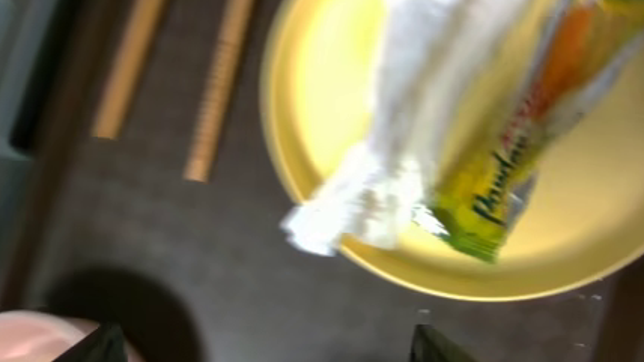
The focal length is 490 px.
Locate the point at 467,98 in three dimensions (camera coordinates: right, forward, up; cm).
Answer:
(6.5, 23.3, 3.8)

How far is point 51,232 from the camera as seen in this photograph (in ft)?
0.842

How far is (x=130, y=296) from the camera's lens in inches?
9.78

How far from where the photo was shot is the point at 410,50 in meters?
0.209

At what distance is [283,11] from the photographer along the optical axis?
0.770 ft

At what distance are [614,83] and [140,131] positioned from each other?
0.747ft

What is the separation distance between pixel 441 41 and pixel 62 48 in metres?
0.198

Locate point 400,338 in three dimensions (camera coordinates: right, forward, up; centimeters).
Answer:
(3.6, 23.2, -7.4)

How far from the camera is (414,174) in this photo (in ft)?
0.769

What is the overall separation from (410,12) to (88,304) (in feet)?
0.712

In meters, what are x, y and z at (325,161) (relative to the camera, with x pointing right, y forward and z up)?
(0.001, 0.243, 0.010)

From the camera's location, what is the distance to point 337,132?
244 millimetres

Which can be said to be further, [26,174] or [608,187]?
[26,174]

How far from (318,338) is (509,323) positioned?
0.086 meters

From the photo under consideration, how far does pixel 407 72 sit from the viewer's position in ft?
0.683

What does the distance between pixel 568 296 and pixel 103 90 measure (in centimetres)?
25.2

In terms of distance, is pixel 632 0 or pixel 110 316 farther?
pixel 110 316

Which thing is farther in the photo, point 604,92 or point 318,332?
point 318,332

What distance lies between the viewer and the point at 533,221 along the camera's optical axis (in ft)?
0.751

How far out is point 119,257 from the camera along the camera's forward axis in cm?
25.1

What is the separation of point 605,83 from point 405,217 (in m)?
0.097
